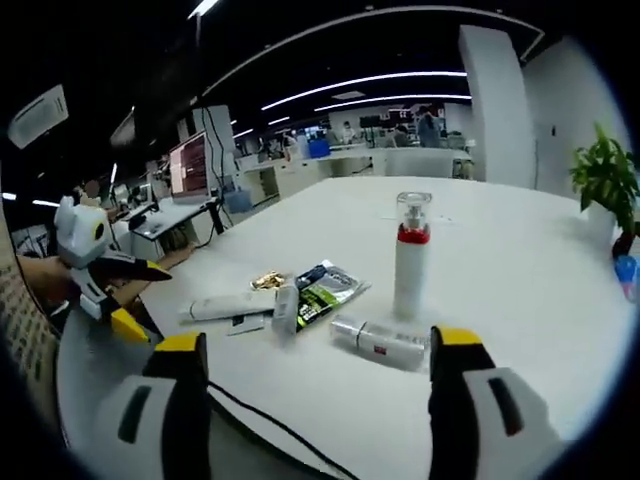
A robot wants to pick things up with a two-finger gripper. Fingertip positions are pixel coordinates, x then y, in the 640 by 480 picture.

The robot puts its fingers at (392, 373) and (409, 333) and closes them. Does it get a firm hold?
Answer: Yes

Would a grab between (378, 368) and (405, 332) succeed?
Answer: Yes

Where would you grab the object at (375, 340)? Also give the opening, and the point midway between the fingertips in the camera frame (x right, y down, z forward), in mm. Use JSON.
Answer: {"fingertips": [[335, 355], [367, 317]], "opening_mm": 73, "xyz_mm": [45, 123, 248]}

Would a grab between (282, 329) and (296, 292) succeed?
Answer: No

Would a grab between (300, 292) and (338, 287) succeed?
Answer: No

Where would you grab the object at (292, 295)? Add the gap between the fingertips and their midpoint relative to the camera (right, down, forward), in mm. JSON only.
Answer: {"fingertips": [[267, 308], [314, 307]], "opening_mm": 77, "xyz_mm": [-42, 107, 312]}

